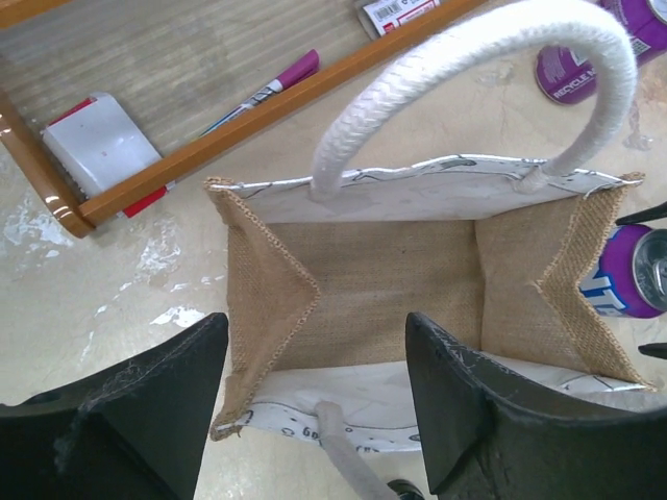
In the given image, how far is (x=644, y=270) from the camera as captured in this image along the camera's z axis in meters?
0.256

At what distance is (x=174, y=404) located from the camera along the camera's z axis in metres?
0.096

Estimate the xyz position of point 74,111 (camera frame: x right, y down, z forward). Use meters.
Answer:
(-0.186, -0.100, 0.283)

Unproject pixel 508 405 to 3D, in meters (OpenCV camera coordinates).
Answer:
(0.028, 0.026, 0.068)

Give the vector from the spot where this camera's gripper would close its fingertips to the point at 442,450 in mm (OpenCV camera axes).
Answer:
(33, 23, -50)

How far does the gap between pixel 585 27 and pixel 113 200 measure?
279 millimetres

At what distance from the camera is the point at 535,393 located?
0.254 feet

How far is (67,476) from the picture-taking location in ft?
0.192

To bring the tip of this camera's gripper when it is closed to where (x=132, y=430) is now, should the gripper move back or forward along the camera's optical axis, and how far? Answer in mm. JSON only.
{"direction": "back", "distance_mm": 72}

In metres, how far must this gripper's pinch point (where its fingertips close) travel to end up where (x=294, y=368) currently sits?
0.181

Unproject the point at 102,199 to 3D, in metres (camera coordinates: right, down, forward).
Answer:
(-0.161, -0.037, 0.274)

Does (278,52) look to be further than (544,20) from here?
Yes

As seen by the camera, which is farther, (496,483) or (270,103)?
(270,103)

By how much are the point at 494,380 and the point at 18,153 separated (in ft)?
1.012

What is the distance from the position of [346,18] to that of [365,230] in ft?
0.628

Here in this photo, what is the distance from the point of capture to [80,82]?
30.4 cm

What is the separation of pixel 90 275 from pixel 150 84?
0.505ft

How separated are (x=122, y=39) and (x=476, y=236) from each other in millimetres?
332

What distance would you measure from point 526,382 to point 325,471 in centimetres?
27.5

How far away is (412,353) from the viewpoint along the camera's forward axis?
133mm

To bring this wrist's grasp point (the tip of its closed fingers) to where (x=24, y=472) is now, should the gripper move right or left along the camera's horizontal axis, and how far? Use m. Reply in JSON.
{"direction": "left", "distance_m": 0.033}

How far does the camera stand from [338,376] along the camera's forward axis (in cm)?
29.6

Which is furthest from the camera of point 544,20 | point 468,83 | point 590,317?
point 468,83

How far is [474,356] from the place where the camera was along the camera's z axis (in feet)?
0.333

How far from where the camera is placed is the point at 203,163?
1.049ft

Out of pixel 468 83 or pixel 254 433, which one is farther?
pixel 468 83

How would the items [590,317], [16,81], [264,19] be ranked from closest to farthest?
[590,317] → [16,81] → [264,19]
